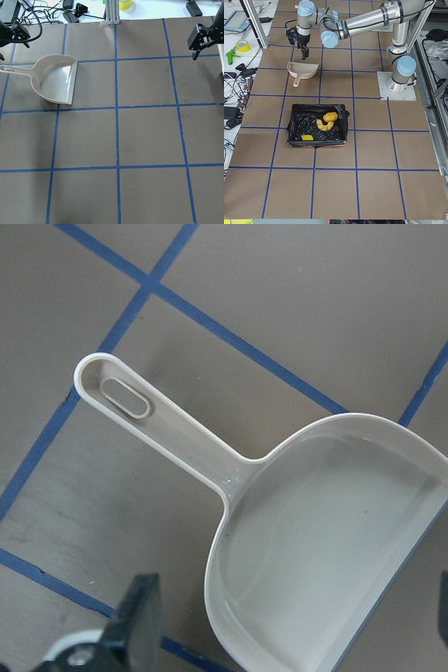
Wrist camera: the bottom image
In the approach direction, what's the distance between the fingertips and the empty pan at 327,542?
=> The empty pan at 327,542: 8.8 inches.
Looking at this frame, should the TCP go left to align with the empty pan at 327,542?
=> nope
